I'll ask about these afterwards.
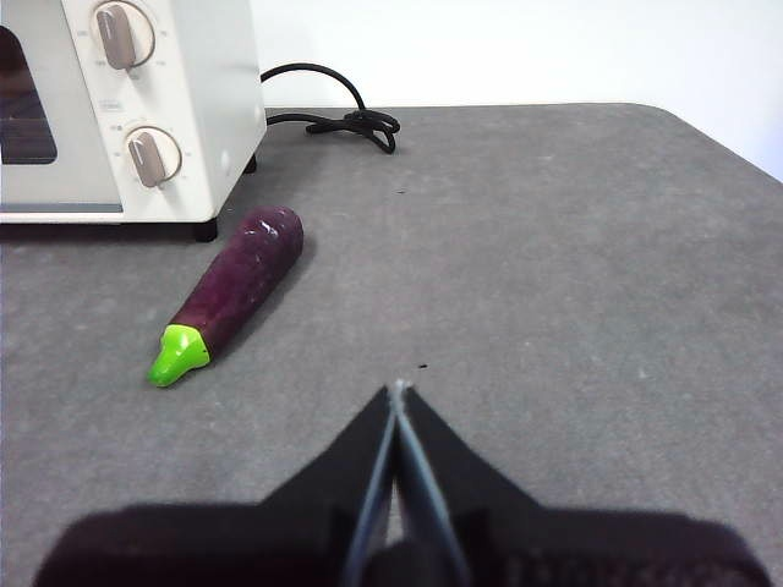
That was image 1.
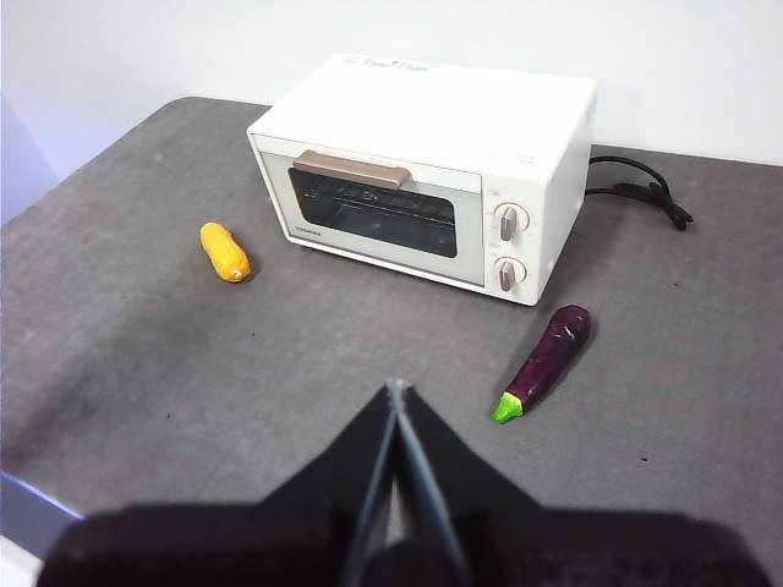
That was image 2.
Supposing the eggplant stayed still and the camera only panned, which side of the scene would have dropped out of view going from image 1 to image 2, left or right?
Right
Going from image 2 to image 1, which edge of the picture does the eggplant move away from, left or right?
Right
